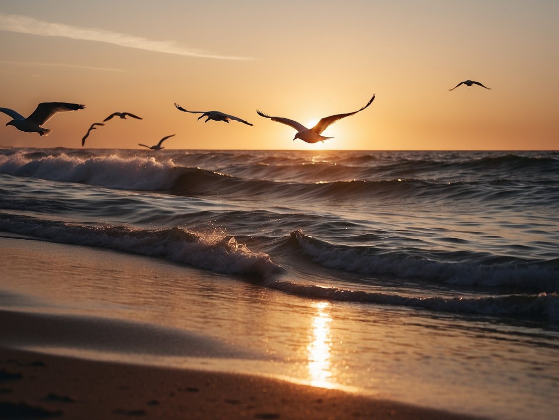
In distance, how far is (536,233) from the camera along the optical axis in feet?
48.9

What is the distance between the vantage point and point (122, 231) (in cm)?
1535

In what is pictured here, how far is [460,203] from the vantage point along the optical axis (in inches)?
855

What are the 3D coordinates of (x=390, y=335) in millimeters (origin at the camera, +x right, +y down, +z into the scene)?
(1294, 1468, 7830)

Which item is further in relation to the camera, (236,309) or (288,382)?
(236,309)

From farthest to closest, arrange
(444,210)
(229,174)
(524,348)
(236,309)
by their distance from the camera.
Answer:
(229,174), (444,210), (236,309), (524,348)

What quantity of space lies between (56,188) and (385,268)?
1898 centimetres

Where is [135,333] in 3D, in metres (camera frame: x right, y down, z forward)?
(-1.59, 1.37, 7.40)

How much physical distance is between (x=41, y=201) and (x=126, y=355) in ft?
52.9

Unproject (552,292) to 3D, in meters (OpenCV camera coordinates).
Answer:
(4.35, 1.31, 10.68)

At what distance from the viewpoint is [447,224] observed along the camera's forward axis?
17022mm

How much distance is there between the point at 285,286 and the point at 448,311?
2.74 metres

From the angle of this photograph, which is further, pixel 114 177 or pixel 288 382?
pixel 114 177

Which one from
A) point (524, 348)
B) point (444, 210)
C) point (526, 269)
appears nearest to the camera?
point (524, 348)

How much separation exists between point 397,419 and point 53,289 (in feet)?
19.6

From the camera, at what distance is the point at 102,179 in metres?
36.3

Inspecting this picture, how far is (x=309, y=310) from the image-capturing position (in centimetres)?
923

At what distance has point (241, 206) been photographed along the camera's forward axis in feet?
74.4

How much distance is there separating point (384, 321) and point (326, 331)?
3.50 ft

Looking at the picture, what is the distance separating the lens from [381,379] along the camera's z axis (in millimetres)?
6142

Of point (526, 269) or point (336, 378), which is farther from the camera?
point (526, 269)

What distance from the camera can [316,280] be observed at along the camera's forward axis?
1152 cm

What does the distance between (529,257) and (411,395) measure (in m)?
7.15
